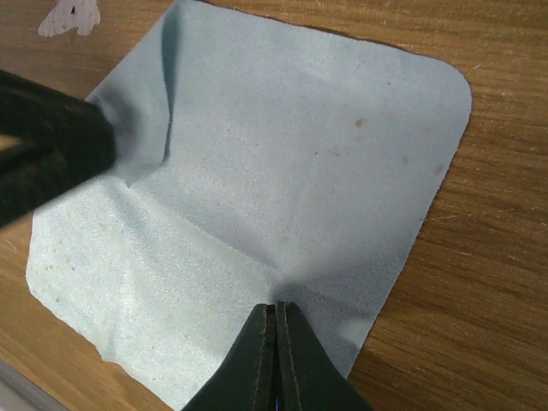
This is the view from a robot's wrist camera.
Q: If the end effector wanted to touch the cloth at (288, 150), how should it shift along each of its own axes, in inches? Positive means right and down and forward.
A: (+0.1, -1.8, +0.6)
